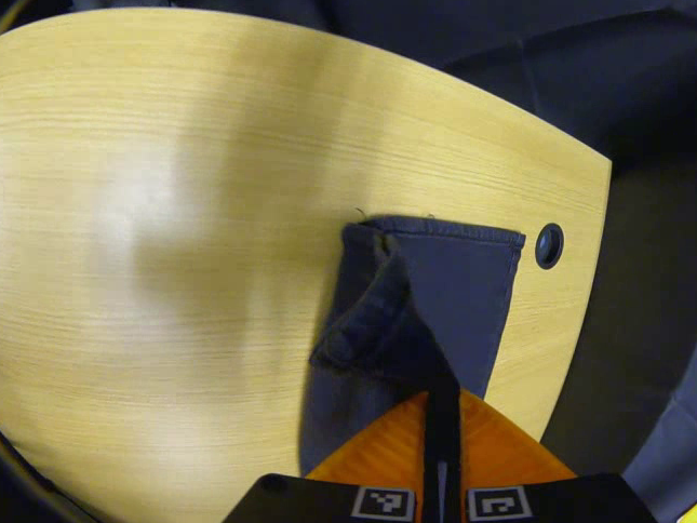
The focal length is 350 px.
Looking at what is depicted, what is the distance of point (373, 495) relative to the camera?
0.067m

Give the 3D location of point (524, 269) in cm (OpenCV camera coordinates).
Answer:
(18.5, 1.1, 33.2)

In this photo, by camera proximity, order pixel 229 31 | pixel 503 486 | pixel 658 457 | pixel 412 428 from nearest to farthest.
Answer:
1. pixel 503 486
2. pixel 412 428
3. pixel 229 31
4. pixel 658 457

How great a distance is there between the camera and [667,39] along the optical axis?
201mm

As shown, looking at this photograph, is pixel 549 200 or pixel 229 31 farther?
pixel 549 200

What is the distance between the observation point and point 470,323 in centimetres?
30.8

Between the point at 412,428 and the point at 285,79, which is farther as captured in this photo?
the point at 285,79

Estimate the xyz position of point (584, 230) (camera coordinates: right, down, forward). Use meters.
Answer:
(0.299, -0.046, 0.367)

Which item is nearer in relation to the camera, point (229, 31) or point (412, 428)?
point (412, 428)

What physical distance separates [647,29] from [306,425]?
638 millimetres

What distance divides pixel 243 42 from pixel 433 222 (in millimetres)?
207

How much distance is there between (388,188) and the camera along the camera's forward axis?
247 mm

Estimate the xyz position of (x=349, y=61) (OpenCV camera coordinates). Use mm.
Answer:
(-10, -158, 208)

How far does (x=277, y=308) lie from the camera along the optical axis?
23.3cm

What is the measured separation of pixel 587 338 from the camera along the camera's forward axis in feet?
1.304

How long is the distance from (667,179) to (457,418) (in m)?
0.425

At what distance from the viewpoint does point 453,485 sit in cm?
7.1

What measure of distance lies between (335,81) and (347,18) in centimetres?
46.7

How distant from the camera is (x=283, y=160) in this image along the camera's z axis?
0.212 metres

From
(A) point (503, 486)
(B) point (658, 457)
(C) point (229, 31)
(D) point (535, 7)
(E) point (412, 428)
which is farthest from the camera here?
(D) point (535, 7)

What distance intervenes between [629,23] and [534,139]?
27.8 cm

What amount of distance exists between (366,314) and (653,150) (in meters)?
0.437

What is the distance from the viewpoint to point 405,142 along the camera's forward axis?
0.243 metres
